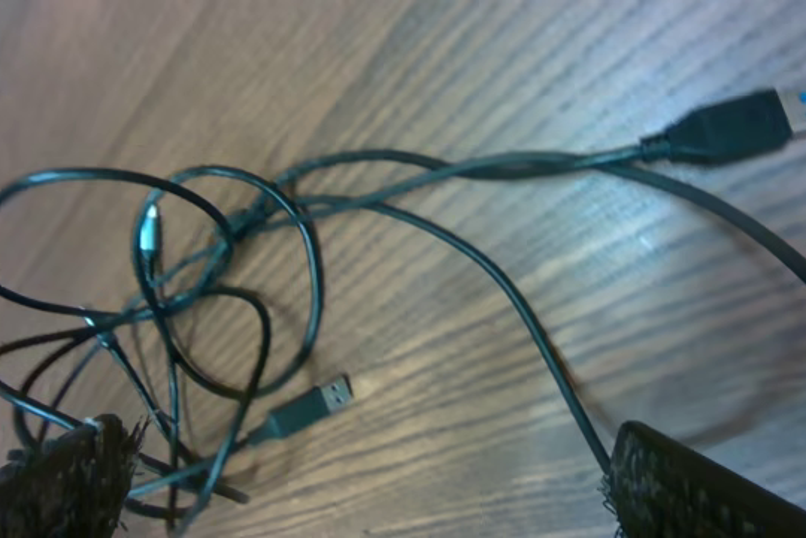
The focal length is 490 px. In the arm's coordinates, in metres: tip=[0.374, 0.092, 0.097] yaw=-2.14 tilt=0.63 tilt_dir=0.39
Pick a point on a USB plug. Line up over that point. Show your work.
USB plug: pixel (747, 126)
Spot straight below the gripper: (523, 339)
Error right in the picture ≈ 0.064 m
Error up in the picture ≈ 0.072 m
Picture right, in the arm's axes = (cos(yaw), sin(yaw)) = (cos(-2.14), sin(-2.14)) = (-0.539, -0.842)
Picture up, in the arm's axes = (-sin(yaw), cos(yaw)) = (0.842, -0.539)
Move = error right · picture right + error up · picture up = 0.064 · (-0.539, -0.842) + 0.072 · (0.842, -0.539) = (0.026, -0.093) m
Target = tip + move = (0.374, 0.092) + (0.026, -0.093) = (0.400, -0.001) m
Distance to move = √(0.026² + (-0.093)²) = 0.097 m
Lined up before the move (within 0.02 m)? 0.097 ≥ 0.02, so no
